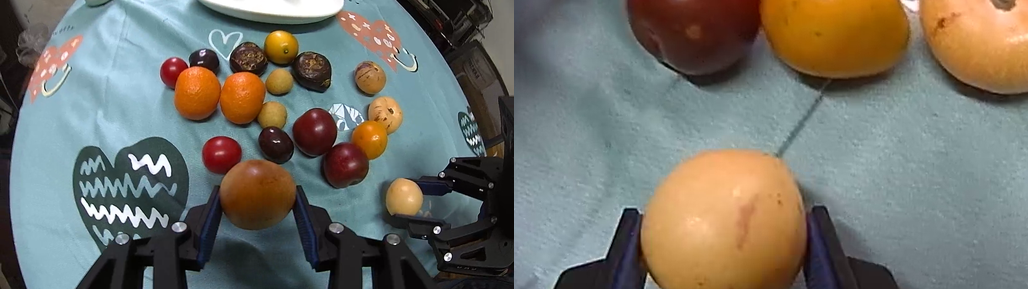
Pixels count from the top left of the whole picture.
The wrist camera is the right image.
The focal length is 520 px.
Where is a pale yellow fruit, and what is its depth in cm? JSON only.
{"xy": [725, 227], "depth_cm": 9.7}
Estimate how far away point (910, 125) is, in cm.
14.2
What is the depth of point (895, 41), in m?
0.14
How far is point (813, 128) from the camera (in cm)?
14.8
